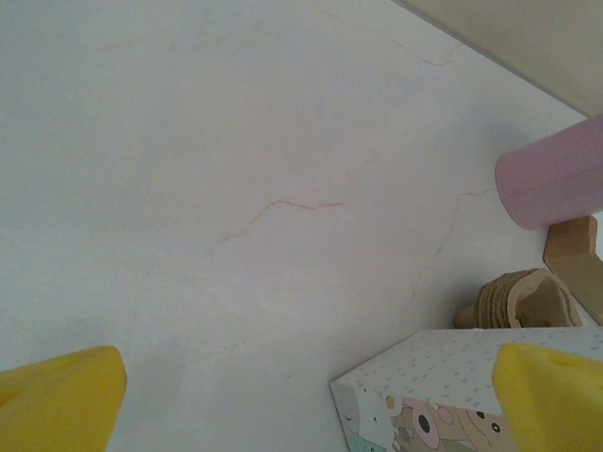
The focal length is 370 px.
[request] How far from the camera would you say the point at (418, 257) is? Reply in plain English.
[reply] The camera sees the point at (418, 257) at a depth of 357 mm.
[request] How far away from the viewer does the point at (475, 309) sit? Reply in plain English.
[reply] The camera depth at the point at (475, 309) is 317 mm.
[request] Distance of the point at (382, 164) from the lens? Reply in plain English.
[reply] The point at (382, 164) has a depth from the camera of 365 mm.
